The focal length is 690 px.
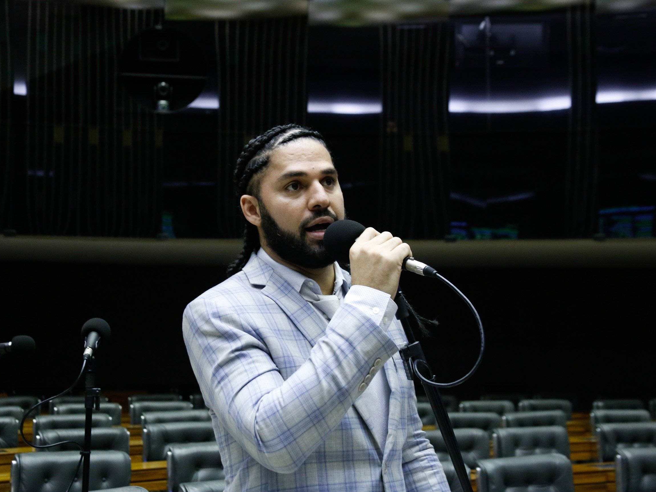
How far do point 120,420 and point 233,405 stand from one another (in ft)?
18.6

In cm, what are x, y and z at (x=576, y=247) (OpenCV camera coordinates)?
(341, 2, 939)

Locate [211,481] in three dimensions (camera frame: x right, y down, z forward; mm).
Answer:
(-528, 1069, 3123)

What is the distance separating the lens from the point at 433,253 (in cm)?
968

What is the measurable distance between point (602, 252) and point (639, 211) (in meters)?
0.88

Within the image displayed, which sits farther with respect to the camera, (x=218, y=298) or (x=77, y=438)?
(x=77, y=438)

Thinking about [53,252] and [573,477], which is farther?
[53,252]

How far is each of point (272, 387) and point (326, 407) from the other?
106 millimetres

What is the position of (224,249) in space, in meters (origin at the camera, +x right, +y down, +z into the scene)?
(-1.44, 0.05, 9.58)

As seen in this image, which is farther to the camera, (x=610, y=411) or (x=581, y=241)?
(x=581, y=241)

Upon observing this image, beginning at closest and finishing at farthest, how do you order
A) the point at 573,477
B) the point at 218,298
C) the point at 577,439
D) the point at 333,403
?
the point at 333,403 → the point at 218,298 → the point at 573,477 → the point at 577,439

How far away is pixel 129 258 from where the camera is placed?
32.7 feet

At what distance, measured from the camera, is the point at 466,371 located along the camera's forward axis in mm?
11926

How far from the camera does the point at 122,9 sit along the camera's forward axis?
8.70m

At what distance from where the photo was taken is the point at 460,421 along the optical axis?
5375mm

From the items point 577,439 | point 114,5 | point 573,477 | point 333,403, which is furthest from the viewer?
point 114,5

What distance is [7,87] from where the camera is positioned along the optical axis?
8.52 metres

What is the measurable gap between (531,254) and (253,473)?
913cm

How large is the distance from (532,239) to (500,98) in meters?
1.93

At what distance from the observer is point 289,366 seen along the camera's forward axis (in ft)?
3.79

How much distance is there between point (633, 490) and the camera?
3.53 meters

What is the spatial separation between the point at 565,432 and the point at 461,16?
19.5ft

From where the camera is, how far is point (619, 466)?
3.59m
